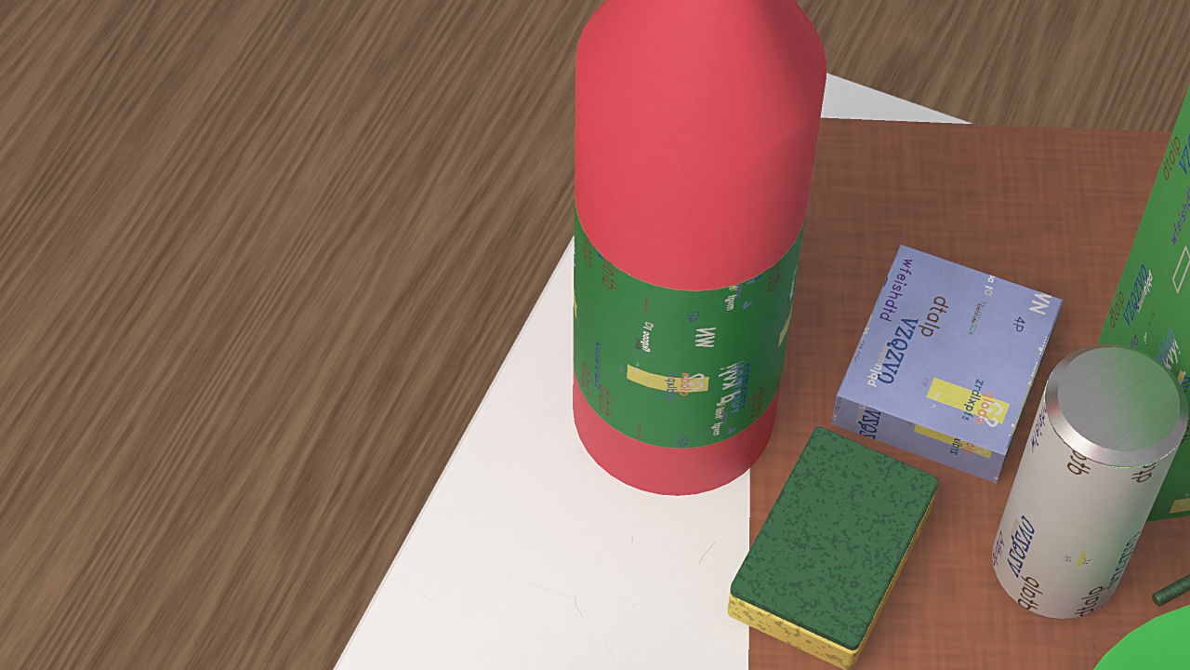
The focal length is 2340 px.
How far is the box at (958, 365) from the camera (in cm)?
98.9
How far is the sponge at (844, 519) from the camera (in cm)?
99.8
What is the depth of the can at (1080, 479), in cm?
88.2
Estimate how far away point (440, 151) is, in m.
2.06
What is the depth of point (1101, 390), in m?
0.86
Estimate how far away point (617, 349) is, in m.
0.91
